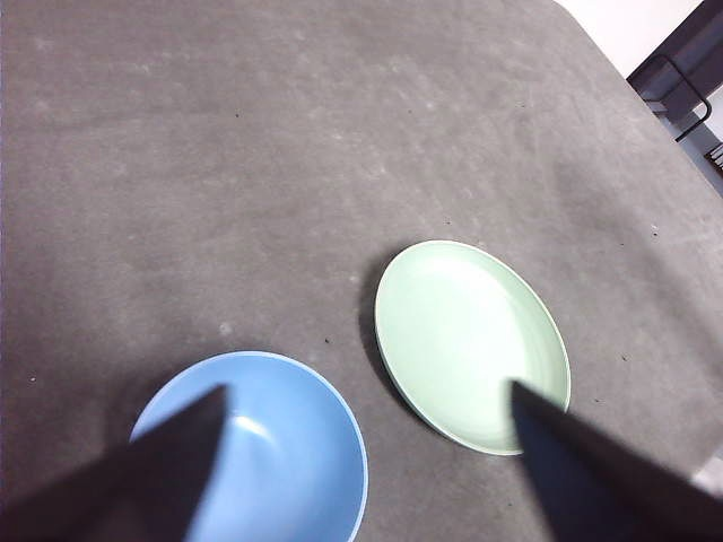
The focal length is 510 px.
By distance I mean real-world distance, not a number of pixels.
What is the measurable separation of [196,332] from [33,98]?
23.2 centimetres

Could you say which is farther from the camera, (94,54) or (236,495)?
(94,54)

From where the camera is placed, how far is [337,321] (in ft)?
1.383

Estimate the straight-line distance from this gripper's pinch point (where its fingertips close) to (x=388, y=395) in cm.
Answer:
29.1

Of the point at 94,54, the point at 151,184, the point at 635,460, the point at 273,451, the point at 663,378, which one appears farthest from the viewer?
the point at 663,378

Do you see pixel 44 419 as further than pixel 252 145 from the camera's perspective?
No

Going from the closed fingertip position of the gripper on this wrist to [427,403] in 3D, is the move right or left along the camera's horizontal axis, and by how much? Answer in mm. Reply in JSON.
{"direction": "right", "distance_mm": 45}

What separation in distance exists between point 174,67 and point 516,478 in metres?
0.479

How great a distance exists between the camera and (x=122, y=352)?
33.7 centimetres

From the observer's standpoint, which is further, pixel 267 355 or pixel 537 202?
pixel 537 202

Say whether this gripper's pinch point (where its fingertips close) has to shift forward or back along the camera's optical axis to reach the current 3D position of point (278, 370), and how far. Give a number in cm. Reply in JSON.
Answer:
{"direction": "forward", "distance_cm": 20.9}

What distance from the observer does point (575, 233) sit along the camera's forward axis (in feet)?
2.115

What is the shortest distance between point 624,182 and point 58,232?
0.733 meters

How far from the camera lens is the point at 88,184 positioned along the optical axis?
38.8cm

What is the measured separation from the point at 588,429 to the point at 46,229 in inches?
14.79

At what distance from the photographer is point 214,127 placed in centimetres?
47.2

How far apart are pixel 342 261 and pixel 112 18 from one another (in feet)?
1.048

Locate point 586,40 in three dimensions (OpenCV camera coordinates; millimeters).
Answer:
(425, -455, 1011)

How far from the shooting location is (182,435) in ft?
0.314

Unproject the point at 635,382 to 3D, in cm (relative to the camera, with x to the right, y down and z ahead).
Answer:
(28.2, 11.8, 54.8)

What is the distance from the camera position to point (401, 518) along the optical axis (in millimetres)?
362

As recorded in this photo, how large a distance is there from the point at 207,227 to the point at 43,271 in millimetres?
117

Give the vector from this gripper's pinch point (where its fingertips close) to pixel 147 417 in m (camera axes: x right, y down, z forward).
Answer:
(-0.121, 0.049, 0.155)

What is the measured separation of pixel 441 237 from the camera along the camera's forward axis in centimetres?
53.2

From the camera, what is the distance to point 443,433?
1.275 feet

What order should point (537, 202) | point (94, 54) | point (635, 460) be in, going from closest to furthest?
point (635, 460) → point (94, 54) → point (537, 202)

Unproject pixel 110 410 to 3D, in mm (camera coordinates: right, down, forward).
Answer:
(-159, 85, 316)
